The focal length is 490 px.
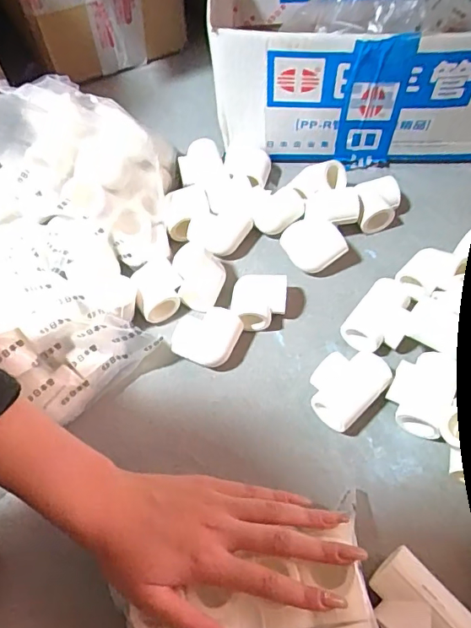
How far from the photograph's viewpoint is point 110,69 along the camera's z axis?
0.658 m

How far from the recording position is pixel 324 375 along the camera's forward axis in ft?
1.353

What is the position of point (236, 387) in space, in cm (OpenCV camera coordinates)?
(0.1, 6.5, 43.3)

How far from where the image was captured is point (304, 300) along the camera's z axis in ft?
1.578

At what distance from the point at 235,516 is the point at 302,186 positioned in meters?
0.331

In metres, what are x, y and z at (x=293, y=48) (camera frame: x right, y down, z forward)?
(0.053, -0.245, 0.457)

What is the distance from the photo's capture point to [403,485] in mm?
390

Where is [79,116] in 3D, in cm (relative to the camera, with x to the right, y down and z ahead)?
(-14.4, -18.3, 45.7)

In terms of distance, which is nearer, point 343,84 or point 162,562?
point 162,562

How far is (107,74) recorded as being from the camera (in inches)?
26.11

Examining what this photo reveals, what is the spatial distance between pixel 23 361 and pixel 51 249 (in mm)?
126

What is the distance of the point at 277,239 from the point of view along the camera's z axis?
20.13 inches

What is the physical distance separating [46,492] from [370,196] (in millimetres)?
395

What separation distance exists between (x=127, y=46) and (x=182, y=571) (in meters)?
0.627

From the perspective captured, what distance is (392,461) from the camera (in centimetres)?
39.8

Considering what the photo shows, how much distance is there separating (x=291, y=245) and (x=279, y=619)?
319 mm

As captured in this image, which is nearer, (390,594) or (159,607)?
(159,607)

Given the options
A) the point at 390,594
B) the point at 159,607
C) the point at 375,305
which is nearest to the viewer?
the point at 159,607

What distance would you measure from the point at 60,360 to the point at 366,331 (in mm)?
266

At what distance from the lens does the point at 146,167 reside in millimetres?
503

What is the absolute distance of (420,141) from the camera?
1.766 feet

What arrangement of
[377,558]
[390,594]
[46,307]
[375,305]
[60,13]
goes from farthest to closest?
[60,13] → [375,305] → [46,307] → [377,558] → [390,594]

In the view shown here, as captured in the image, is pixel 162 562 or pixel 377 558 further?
pixel 377 558
